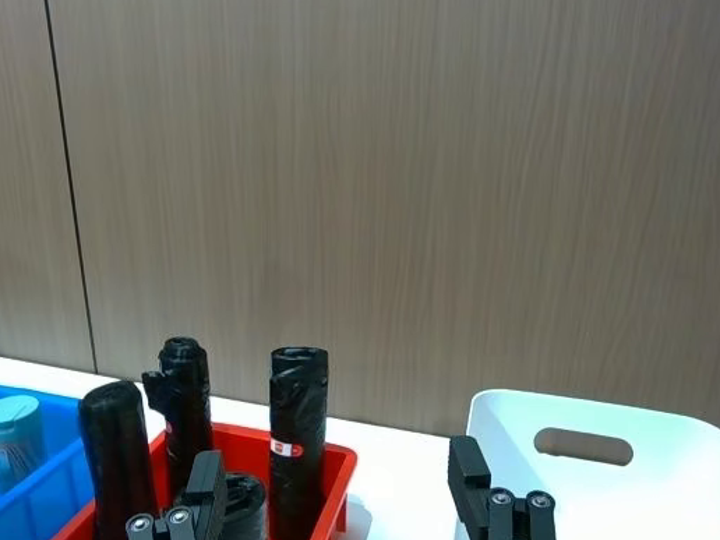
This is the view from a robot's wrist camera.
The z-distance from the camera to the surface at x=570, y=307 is 55.1 centimetres.
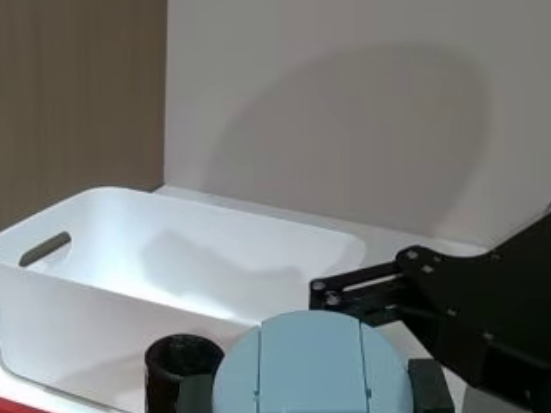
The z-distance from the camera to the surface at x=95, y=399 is 56.7 centimetres.
